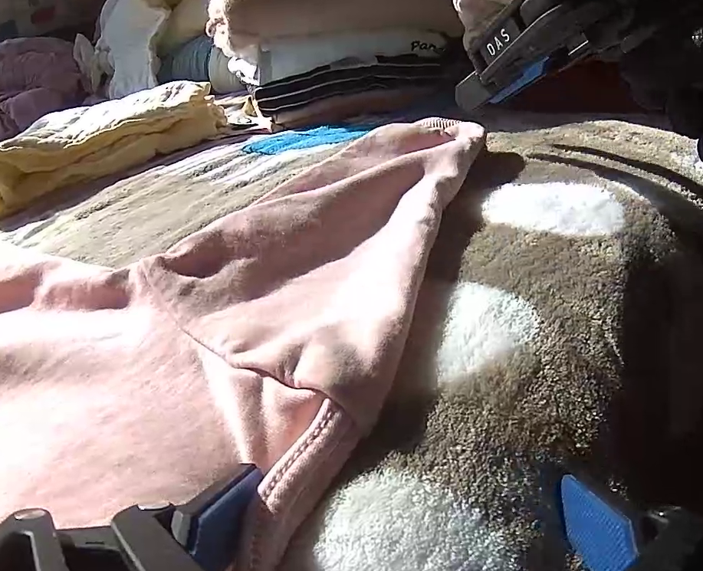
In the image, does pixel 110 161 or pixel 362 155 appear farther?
pixel 110 161

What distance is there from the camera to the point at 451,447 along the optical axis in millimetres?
143

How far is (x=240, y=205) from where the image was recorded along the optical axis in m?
0.313

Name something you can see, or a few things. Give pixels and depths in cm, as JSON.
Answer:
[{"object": "brown patterned blanket", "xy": [534, 346], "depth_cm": 17.1}, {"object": "pink sweatshirt", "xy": [67, 377], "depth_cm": 19.0}]

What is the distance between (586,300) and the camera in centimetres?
18.8

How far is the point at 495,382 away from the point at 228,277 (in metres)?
0.112

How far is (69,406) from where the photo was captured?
0.176 m

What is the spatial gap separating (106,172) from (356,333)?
0.430 m

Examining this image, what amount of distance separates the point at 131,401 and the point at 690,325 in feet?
0.671

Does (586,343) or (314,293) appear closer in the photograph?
(586,343)

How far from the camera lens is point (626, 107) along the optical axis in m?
0.402

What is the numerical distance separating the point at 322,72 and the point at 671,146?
326mm

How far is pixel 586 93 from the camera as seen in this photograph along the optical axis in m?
0.405

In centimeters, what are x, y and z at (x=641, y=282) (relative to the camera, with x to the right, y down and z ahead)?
(11.1, -0.3, 20.0)

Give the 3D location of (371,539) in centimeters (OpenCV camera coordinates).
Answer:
(0.4, 5.8, 12.2)

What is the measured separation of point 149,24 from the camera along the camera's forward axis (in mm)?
974

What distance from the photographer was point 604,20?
0.627ft

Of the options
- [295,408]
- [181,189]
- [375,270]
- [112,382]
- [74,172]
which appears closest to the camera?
[295,408]
